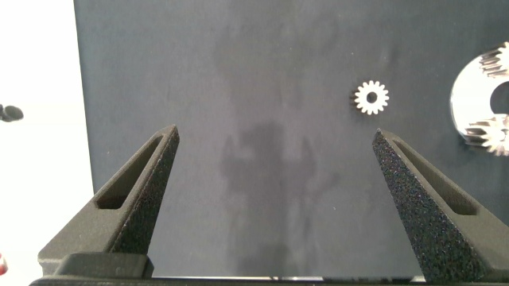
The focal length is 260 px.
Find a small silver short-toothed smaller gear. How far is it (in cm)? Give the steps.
Location: (371, 90)
Edge pixels: (355, 97), (388, 97)
Apparent span = 388 − 355 = 33 px
True span ≈ 4.1 cm
Distance from the camera = focal length × true span ÷ apparent span = 260 × 4.1 ÷ 33 = 32.3 cm
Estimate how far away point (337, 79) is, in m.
0.354
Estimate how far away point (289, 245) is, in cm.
37.9
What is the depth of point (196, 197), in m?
0.380
